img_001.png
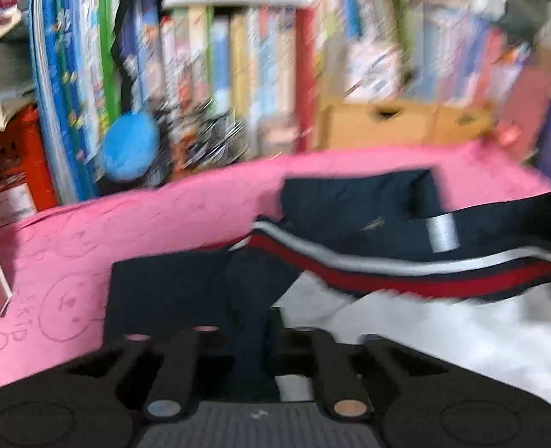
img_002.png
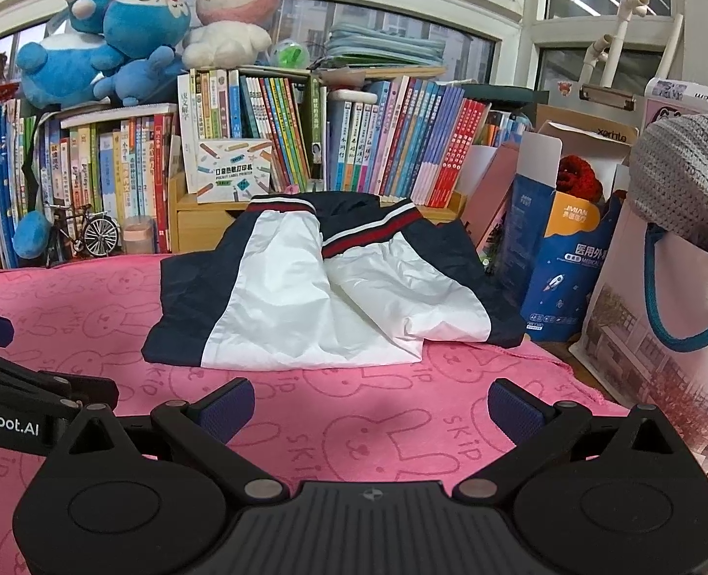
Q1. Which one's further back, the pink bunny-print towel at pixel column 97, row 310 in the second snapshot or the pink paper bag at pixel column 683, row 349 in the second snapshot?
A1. Between the pink bunny-print towel at pixel column 97, row 310 in the second snapshot and the pink paper bag at pixel column 683, row 349 in the second snapshot, the object deeper in the scene is the pink bunny-print towel.

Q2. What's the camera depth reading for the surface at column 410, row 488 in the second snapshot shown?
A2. In camera coordinates, the surface at column 410, row 488 in the second snapshot shown has a depth of 5.6cm.

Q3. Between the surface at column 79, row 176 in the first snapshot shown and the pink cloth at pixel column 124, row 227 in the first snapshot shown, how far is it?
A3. Taking depth into account, the pink cloth at pixel column 124, row 227 in the first snapshot shown and the surface at column 79, row 176 in the first snapshot shown are 10.4cm apart.

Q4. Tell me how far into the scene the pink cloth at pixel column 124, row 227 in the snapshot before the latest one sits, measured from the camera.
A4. The estimated depth of the pink cloth at pixel column 124, row 227 in the snapshot before the latest one from the camera is 29.8cm.

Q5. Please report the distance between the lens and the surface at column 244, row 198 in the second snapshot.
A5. The picture puts the surface at column 244, row 198 in the second snapshot at a depth of 52.5cm.

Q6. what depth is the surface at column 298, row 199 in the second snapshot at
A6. From the lens, the surface at column 298, row 199 in the second snapshot is about 49.9cm away.

